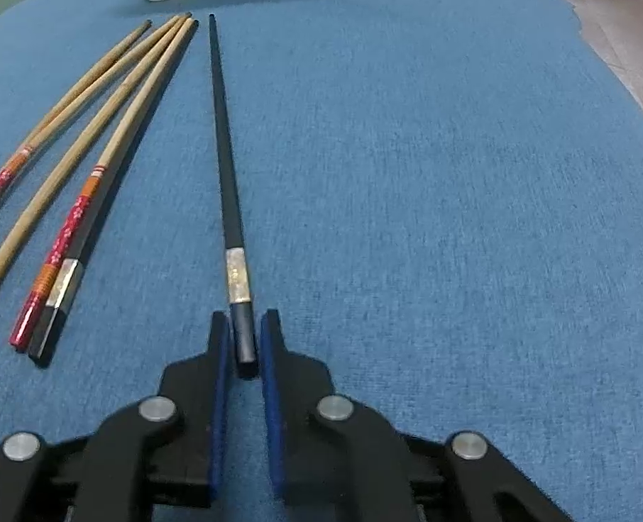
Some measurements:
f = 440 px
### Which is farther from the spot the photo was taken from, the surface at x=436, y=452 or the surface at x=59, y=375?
the surface at x=59, y=375

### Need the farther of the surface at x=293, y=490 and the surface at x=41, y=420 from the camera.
the surface at x=41, y=420

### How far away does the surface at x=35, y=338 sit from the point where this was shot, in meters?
~0.124 metres

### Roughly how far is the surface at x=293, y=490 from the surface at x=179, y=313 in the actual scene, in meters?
~0.081 metres

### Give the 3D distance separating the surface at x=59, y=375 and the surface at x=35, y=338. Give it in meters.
~0.016 metres

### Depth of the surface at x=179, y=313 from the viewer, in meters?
~0.135 metres

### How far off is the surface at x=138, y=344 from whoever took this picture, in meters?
~0.129 metres

